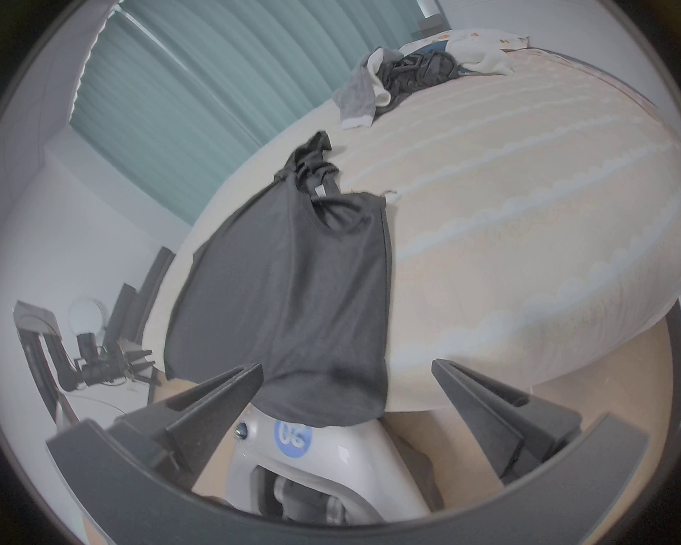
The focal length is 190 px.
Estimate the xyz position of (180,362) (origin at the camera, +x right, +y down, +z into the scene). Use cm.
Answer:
(-33.8, 19.0, 29.7)

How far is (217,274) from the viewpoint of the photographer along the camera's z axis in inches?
13.98

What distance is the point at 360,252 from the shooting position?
0.543 feet

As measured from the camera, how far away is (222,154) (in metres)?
1.504

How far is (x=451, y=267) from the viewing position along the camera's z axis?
122 mm

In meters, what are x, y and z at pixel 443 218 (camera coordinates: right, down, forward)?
(0.087, -0.046, 0.143)

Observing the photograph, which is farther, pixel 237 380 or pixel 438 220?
pixel 438 220

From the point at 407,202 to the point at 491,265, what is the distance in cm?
10.1

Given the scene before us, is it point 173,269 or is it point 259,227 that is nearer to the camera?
point 259,227

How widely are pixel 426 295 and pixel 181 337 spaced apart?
49.0cm

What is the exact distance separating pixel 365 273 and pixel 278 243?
0.167 metres

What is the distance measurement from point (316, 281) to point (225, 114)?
6.503 feet

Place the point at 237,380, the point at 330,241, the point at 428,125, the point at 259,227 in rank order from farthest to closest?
the point at 259,227
the point at 428,125
the point at 330,241
the point at 237,380

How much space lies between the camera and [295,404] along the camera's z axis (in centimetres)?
13.7

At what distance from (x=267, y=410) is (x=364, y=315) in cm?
14.1

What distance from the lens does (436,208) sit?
0.151 meters

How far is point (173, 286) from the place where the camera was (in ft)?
2.016

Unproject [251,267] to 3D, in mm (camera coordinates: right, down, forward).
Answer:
(-144, -9, 288)

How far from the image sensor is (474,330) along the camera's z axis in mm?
98

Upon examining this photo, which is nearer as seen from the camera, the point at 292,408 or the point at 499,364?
the point at 499,364

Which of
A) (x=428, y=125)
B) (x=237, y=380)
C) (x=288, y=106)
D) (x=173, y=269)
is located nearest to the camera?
(x=237, y=380)

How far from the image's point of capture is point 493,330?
0.092 metres

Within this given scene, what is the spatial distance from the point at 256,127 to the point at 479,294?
1.975m
